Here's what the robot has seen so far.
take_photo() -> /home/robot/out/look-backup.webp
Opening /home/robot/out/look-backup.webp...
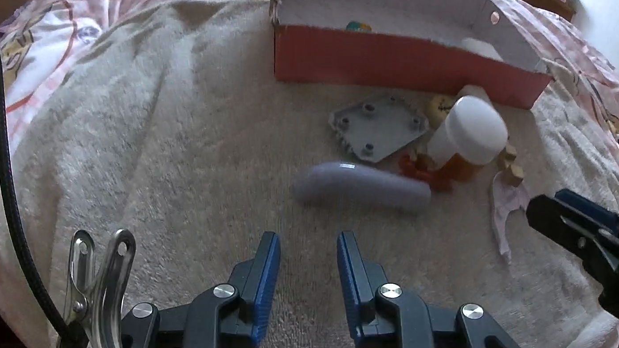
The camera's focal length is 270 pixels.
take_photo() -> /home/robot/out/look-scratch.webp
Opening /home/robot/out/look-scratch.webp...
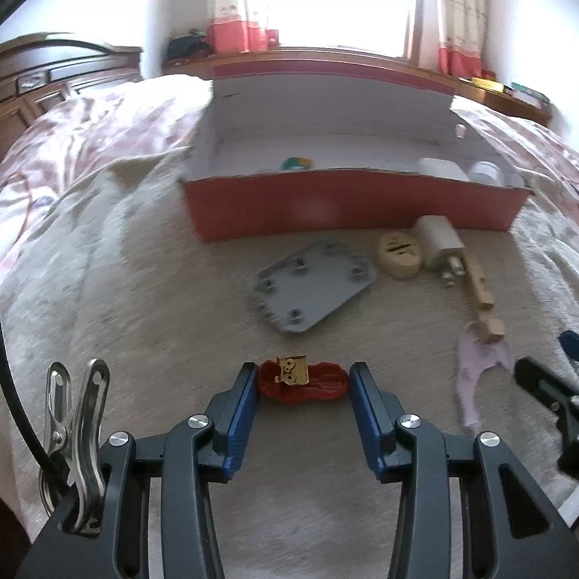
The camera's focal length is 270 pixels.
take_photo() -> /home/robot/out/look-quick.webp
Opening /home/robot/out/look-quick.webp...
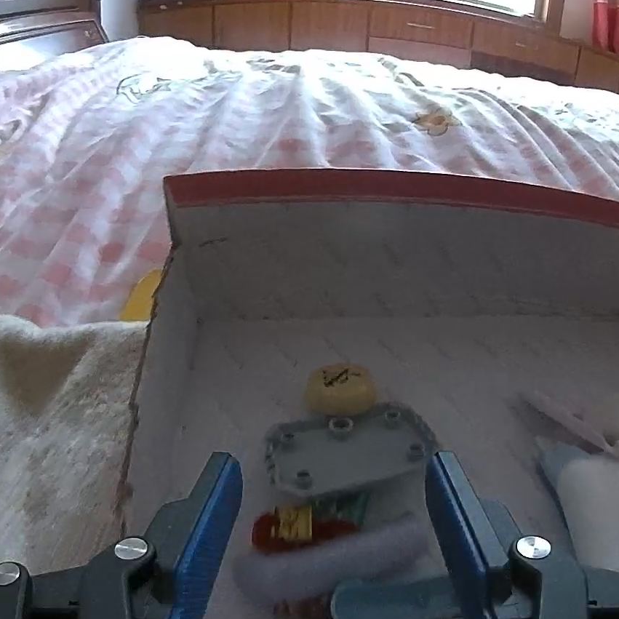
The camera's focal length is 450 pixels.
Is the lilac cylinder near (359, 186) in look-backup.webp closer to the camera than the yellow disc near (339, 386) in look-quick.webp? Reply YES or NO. YES
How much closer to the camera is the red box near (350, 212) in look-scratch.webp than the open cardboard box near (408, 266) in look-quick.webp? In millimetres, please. 54
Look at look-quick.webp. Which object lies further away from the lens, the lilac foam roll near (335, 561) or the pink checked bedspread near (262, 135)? pink checked bedspread
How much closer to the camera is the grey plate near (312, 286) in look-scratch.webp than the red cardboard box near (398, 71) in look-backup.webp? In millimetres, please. 36
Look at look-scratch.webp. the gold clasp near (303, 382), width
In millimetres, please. 12
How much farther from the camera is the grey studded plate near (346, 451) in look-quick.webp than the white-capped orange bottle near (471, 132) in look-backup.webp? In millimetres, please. 43
